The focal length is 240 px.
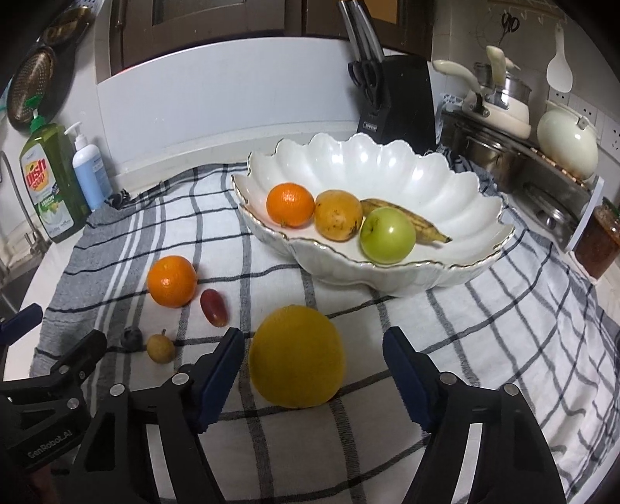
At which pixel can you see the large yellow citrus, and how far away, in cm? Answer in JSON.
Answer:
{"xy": [297, 356], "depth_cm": 10.9}

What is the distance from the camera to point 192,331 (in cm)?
16.8

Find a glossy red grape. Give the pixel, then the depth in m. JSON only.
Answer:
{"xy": [214, 307], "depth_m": 0.170}

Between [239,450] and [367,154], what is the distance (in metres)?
0.37

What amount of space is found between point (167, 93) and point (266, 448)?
508 millimetres

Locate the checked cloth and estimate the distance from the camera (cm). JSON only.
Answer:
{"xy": [484, 349], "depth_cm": 15.4}

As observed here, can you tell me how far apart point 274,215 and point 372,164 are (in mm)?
185

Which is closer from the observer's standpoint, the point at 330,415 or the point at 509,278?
the point at 330,415

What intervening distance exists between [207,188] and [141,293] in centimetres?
21.0

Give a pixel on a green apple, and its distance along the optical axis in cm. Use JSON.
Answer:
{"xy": [387, 235], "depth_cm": 18.4}

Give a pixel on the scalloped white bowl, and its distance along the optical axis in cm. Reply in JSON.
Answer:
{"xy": [387, 163], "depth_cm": 31.5}

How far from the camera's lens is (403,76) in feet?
0.94

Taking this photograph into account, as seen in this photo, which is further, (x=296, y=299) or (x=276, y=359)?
(x=296, y=299)

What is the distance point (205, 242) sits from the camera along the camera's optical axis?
244mm

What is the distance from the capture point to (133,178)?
0.35m

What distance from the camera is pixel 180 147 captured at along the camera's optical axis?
1.193ft

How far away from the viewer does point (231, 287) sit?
20.1 cm

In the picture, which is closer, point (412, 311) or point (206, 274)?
point (412, 311)

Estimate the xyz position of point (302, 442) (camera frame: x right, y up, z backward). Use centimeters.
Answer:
(-0.7, -10.6, -11.6)

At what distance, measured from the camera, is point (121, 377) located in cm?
12.9

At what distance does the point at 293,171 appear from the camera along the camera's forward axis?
0.30m

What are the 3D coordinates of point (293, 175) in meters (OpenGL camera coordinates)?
(-0.026, 0.118, -0.295)

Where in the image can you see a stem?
[163, 332]
